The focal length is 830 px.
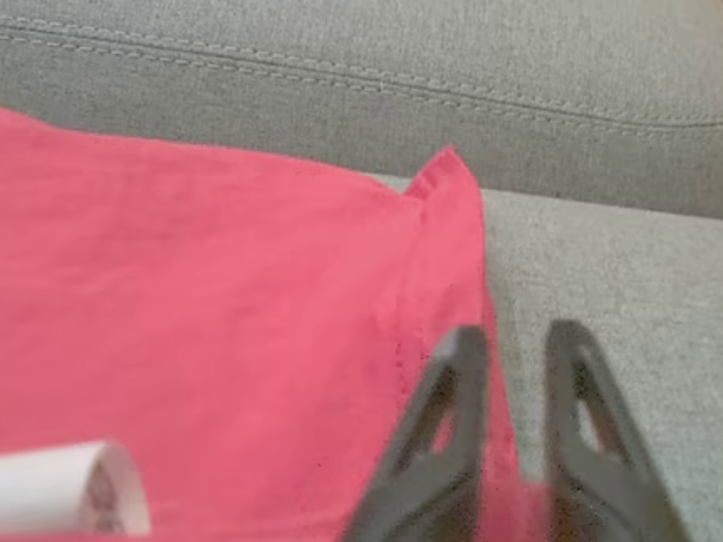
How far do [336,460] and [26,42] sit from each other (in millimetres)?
288

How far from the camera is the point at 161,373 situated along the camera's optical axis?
0.155 m

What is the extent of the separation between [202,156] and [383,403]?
0.098 metres

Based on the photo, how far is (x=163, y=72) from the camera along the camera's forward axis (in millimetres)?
358

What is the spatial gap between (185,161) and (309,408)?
0.091 m

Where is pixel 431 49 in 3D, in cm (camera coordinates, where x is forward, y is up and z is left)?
(35.9, 9.6, -3.1)

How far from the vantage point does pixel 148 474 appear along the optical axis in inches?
5.38

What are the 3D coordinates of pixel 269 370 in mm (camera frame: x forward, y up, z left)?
(155, -18, 16)

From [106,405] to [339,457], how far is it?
4.1cm

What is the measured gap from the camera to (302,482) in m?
0.134

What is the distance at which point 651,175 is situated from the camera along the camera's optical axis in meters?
0.355

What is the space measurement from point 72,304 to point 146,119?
0.675ft

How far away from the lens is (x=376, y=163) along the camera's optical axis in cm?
35.5

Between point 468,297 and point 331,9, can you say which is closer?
point 468,297

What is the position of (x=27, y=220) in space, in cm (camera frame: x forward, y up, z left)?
(18.9, 1.1, 6.9)

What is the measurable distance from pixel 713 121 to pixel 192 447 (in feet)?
1.007

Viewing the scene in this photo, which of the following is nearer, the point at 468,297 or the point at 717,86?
the point at 468,297

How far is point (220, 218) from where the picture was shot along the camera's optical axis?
0.198m

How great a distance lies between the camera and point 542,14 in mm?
376

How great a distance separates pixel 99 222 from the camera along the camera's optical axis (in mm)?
191
